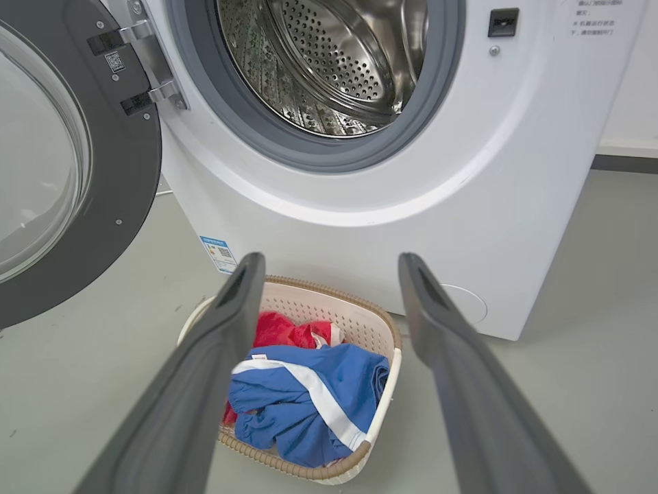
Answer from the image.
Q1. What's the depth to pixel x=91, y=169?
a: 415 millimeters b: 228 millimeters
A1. a

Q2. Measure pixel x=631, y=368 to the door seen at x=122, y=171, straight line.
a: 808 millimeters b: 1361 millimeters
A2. a

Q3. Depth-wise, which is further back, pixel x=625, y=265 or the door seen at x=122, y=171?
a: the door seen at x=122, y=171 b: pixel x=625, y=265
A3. b

